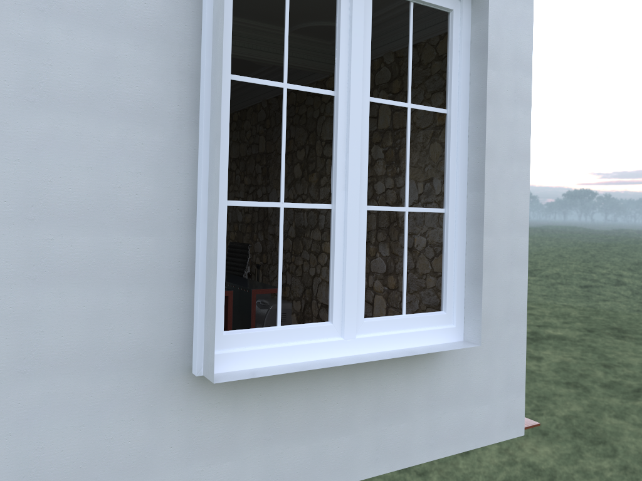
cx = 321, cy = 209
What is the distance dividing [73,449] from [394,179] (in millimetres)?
3228

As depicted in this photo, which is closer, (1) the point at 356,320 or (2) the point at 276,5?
(1) the point at 356,320

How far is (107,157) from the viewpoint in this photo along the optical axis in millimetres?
2235

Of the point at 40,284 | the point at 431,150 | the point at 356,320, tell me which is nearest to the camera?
the point at 40,284

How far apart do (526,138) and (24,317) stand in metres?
2.97

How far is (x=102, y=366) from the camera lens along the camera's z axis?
223cm

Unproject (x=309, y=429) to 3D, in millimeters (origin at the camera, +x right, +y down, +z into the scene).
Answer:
(-57, 1082, 2729)

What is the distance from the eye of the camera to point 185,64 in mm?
2400

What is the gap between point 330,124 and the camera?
18.4ft

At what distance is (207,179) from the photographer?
7.58 ft

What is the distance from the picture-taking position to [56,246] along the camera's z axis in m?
2.14

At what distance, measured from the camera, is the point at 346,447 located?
9.33ft

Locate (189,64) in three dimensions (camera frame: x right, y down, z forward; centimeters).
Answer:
(-57, -63, 241)

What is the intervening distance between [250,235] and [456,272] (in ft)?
14.8

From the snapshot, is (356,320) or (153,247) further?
(356,320)

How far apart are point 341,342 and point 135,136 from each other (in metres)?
1.33

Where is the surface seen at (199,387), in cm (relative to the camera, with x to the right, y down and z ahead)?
(-54, 78, 244)

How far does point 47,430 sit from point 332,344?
1.23 m

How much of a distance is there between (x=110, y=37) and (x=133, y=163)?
51cm

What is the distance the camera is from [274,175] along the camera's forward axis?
668cm

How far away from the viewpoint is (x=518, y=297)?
3517 millimetres

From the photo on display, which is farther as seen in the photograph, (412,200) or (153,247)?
(412,200)

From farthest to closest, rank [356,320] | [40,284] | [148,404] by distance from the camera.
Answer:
[356,320] > [148,404] > [40,284]
